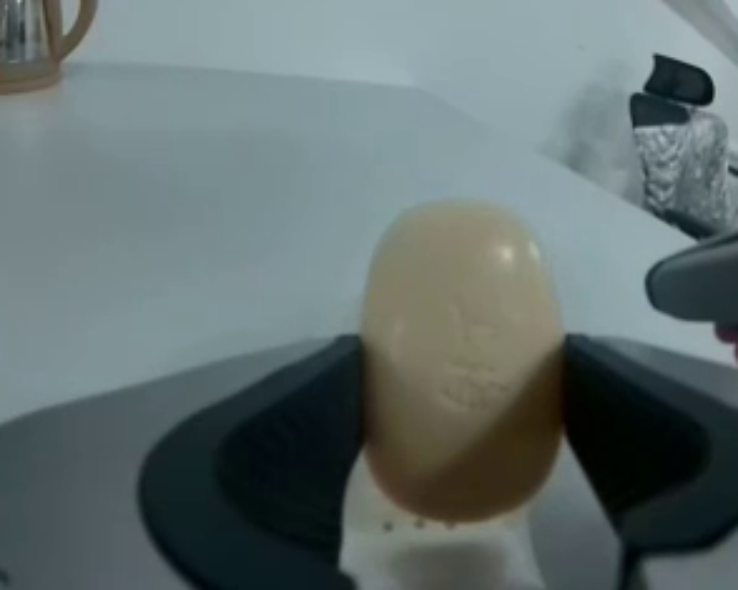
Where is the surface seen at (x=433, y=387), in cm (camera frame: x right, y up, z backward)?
(1.5, -2.3, -9.4)

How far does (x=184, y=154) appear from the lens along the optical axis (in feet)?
1.190

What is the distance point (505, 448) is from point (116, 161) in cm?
39.2

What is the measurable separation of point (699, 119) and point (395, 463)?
160.6 centimetres

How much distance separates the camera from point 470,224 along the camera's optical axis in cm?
9.3

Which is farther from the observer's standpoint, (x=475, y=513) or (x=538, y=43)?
(x=538, y=43)

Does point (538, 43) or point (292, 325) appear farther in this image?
point (538, 43)

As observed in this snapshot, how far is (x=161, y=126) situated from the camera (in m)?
0.404

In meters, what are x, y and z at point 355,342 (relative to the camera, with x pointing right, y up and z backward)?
(-0.003, -0.012, -0.099)

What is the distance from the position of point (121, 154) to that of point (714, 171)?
1641 millimetres

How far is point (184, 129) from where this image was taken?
410 mm

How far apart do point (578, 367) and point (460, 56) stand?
100.6cm

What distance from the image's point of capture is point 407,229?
99mm

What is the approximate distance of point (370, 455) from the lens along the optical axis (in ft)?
0.359

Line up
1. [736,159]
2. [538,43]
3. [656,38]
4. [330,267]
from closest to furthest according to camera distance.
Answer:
[330,267] → [538,43] → [656,38] → [736,159]

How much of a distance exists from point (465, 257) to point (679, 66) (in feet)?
5.307

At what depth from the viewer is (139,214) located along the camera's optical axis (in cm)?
27.8

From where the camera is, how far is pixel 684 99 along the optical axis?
3.211 ft

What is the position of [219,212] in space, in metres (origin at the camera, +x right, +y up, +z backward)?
(-0.121, 0.060, -0.300)

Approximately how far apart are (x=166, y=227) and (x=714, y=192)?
5.162 feet

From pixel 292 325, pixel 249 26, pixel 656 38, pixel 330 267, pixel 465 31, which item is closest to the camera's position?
pixel 292 325

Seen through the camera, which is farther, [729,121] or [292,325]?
[729,121]

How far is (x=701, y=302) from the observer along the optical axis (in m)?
0.118
